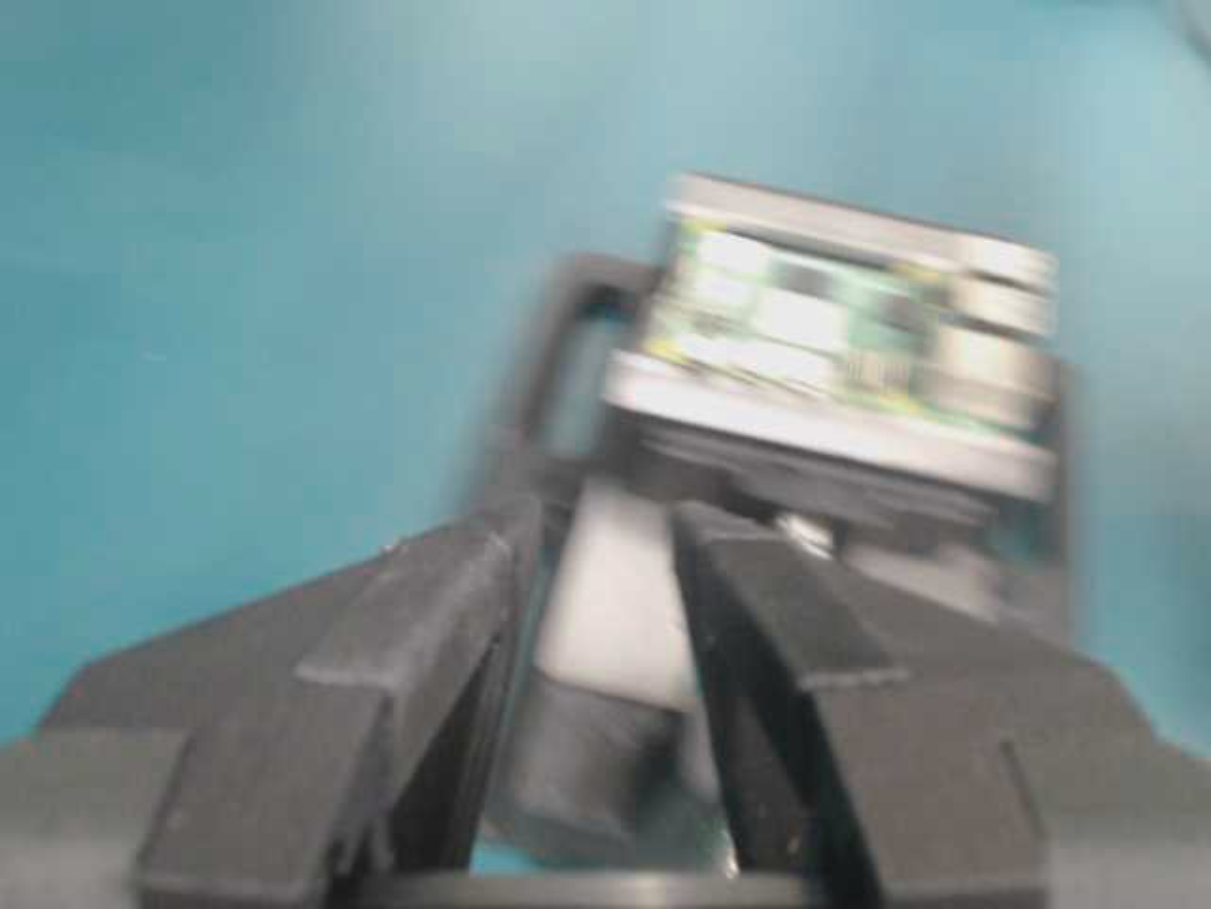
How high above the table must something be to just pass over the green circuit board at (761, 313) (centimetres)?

5.8 centimetres

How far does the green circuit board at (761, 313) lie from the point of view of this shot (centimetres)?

31.3 centimetres

